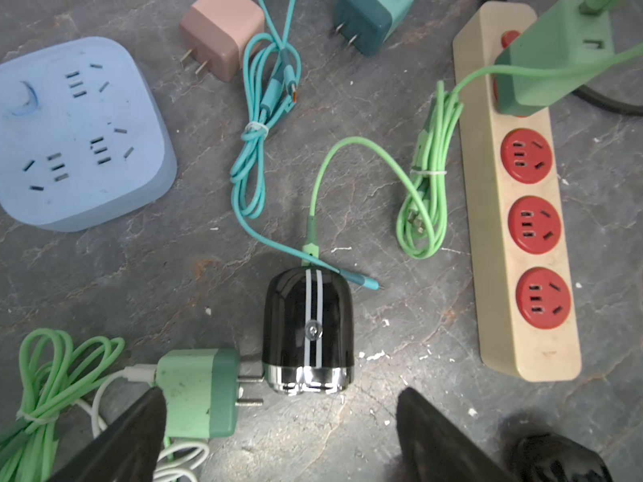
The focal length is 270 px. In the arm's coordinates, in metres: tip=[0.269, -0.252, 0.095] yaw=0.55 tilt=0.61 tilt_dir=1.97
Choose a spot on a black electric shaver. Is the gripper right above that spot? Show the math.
Black electric shaver: pixel (307, 329)
Spot straight below the gripper: (271, 352)
Offset right in the picture ≈ 0.020 m
Offset up in the picture ≈ 0.014 m
Picture right, in the arm's axes = (cos(yaw), sin(yaw)) = (cos(0.55), sin(0.55)) = (0.853, 0.523)
Picture up, in the arm's axes = (-sin(yaw), cos(yaw)) = (-0.523, 0.853)
Move = offset right · picture right + offset up · picture up = 0.020 · (0.853, 0.523) + 0.014 · (-0.523, 0.853) = (0.010, 0.022) m
New position = tip + move = (0.269, -0.252) + (0.010, 0.022) = (0.279, -0.230) m
Distance to move = √(0.010² + 0.022²) = 0.024 m
Lined up (within 0.02 m)? 0.024 ≥ 0.02, so no
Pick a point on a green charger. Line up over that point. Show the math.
Green charger: pixel (550, 63)
Spot straight below the gripper: (271, 352)
Offset right in the picture ≈ 0.154 m
Offset up in the picture ≈ 0.151 m
Picture right, in the arm's axes = (cos(yaw), sin(yaw)) = (cos(0.55), sin(0.55)) = (0.853, 0.523)
Picture up, in the arm's axes = (-sin(yaw), cos(yaw)) = (-0.523, 0.853)
Move = offset right · picture right + offset up · picture up = 0.154 · (0.853, 0.523) + 0.151 · (-0.523, 0.853) = (0.052, 0.209) m
New position = tip + move = (0.269, -0.252) + (0.052, 0.209) = (0.321, -0.043) m
Distance to move = √(0.052² + 0.209²) = 0.215 m
Already lined up (within 0.02 m)? 0.215 ≥ 0.02, so no
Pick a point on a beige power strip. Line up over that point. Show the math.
Beige power strip: pixel (489, 259)
Spot straight below the gripper: (271, 352)
Offset right in the picture ≈ 0.153 m
Offset up in the picture ≈ 0.052 m
Picture right, in the arm's axes = (cos(yaw), sin(yaw)) = (cos(0.55), sin(0.55)) = (0.853, 0.523)
Picture up, in the arm's axes = (-sin(yaw), cos(yaw)) = (-0.523, 0.853)
Move = offset right · picture right + offset up · picture up = 0.153 · (0.853, 0.523) + 0.052 · (-0.523, 0.853) = (0.103, 0.124) m
New position = tip + move = (0.269, -0.252) + (0.103, 0.124) = (0.372, -0.128) m
Distance to move = √(0.103² + 0.124²) = 0.161 m
Already lined up (within 0.02 m)? 0.161 ≥ 0.02, so no
